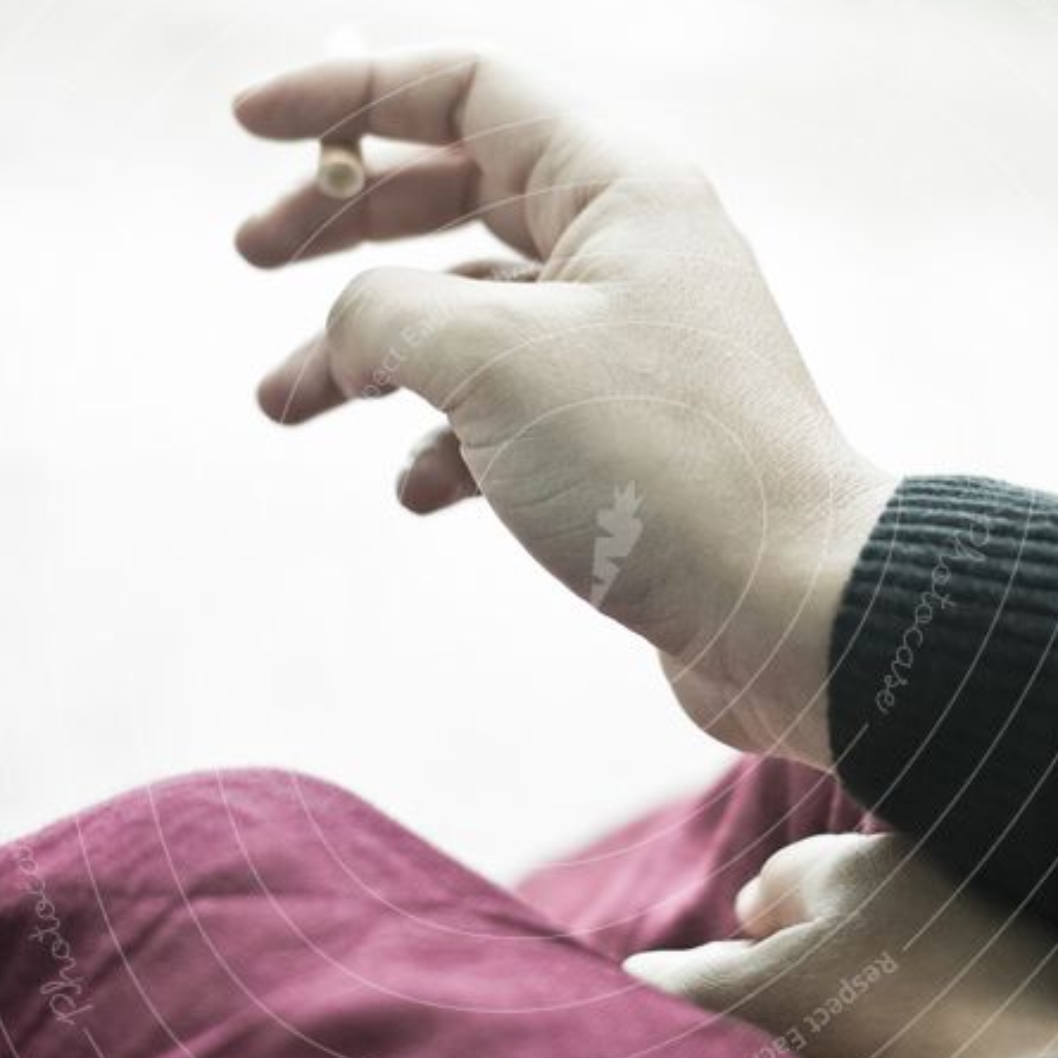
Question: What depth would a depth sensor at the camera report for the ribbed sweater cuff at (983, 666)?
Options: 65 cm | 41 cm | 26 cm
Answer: 65 cm

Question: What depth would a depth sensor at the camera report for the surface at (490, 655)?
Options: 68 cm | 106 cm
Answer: 68 cm

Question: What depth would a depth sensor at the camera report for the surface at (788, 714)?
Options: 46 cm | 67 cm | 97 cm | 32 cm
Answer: 67 cm

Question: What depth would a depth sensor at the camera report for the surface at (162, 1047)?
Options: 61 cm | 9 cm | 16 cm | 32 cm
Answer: 61 cm

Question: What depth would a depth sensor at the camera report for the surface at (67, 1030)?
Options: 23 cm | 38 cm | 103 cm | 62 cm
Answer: 62 cm

